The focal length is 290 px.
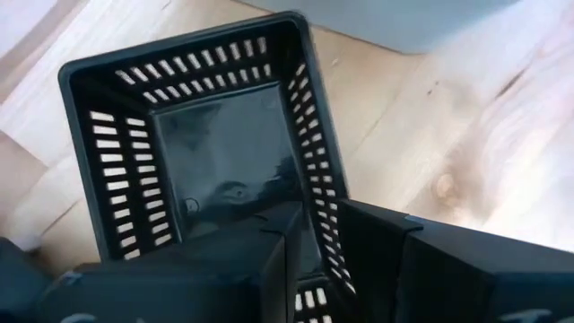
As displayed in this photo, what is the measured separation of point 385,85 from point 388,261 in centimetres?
15.3

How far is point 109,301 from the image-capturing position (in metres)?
0.04

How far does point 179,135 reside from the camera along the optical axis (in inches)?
7.23

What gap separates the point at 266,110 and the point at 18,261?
162 mm

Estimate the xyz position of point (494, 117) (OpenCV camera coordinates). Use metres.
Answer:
(0.144, -0.033, 0.202)

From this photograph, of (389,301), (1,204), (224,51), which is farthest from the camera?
(1,204)

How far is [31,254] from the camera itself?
0.576 feet

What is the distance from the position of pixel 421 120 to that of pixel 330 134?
0.326 ft

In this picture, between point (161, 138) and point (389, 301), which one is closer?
point (389, 301)

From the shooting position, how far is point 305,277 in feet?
0.62

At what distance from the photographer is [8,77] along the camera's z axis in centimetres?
17.8

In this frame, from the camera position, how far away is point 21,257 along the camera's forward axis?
158 mm

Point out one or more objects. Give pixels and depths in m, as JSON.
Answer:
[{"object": "black basket", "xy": [225, 152], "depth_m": 0.185}]

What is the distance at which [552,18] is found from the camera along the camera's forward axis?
0.21m

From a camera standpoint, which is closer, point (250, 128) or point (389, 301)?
point (389, 301)

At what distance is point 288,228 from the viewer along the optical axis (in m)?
0.07

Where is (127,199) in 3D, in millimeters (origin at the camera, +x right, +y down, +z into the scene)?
(-83, 18, 148)

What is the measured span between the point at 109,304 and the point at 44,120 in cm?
19.7
